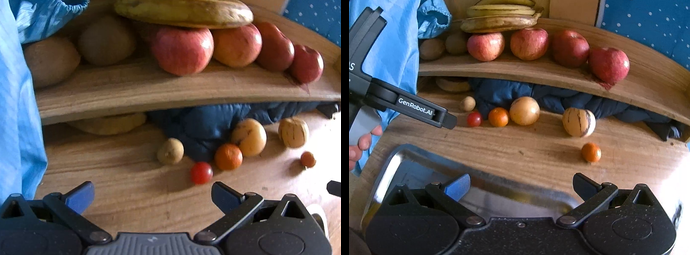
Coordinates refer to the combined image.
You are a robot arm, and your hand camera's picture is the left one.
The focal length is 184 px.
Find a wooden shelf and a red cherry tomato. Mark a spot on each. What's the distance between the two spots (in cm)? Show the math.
Wooden shelf: at (151, 91), depth ≈ 16.9 cm
Red cherry tomato: at (201, 172), depth ≈ 18.4 cm
Difference across the image ≈ 9.6 cm
Depth difference = 18.4 - 16.9 = 1.5 cm
Distance = √(difference across the image² + depth difference²) = √(9.6² + 1.5²) = 9.7 cm
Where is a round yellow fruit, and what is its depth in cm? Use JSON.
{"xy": [249, 137], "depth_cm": 19.3}
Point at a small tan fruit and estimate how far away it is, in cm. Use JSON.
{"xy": [170, 150], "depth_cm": 18.9}
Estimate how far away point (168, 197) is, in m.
0.187
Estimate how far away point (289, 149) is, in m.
0.226
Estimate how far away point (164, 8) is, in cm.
11.9
